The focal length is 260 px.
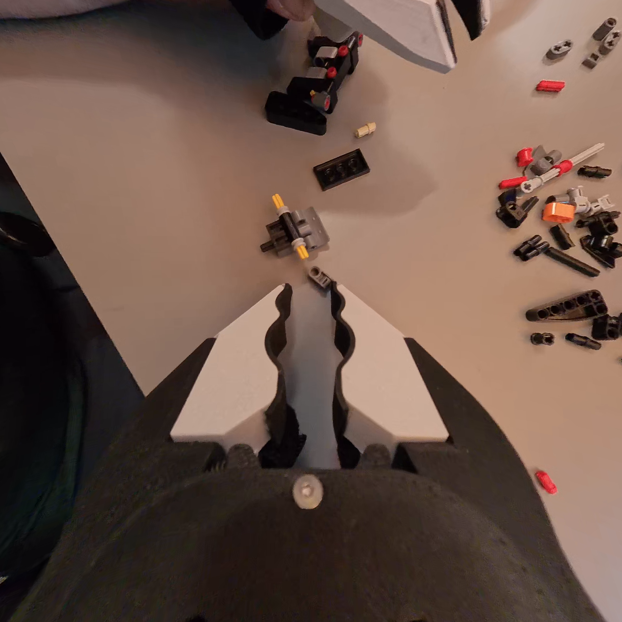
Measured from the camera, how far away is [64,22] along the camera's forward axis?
176mm

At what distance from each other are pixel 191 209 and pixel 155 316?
0.07 m

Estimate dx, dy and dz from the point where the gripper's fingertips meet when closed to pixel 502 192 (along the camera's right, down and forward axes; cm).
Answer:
(12.0, -5.9, 1.1)

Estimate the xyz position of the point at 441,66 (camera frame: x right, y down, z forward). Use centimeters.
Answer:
(5.6, -10.5, 11.3)

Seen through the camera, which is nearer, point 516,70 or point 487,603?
point 487,603

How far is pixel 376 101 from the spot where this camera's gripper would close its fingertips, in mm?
131

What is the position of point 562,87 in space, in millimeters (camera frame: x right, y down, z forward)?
(161, -143, 167)

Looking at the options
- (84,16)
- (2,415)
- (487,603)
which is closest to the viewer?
(487,603)

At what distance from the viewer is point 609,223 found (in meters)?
0.15

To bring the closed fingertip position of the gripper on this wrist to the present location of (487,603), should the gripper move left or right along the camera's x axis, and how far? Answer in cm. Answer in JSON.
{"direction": "right", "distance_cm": 2.5}

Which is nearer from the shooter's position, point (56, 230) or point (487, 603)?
point (487, 603)

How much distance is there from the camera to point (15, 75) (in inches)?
6.74

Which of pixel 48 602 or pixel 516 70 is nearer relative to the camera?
pixel 48 602

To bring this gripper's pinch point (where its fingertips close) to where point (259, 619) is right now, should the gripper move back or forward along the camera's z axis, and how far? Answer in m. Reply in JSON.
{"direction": "back", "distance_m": 0.116}

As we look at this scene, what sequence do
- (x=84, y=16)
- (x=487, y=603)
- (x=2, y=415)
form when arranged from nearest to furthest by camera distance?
(x=487, y=603) < (x=2, y=415) < (x=84, y=16)

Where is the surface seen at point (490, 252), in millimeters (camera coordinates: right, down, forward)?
(109, -35, 159)

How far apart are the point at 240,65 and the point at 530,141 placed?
19.5 centimetres

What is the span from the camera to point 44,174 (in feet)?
0.54

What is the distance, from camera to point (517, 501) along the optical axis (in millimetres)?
52

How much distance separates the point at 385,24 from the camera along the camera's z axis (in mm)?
101

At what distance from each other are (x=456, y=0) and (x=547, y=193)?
4.61 inches

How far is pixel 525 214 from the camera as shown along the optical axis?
6.11 inches

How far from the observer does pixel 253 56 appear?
174mm

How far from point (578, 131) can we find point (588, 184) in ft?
0.12

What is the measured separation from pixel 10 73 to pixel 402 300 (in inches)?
11.56

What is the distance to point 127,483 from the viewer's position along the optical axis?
0.176ft

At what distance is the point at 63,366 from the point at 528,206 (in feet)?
1.13
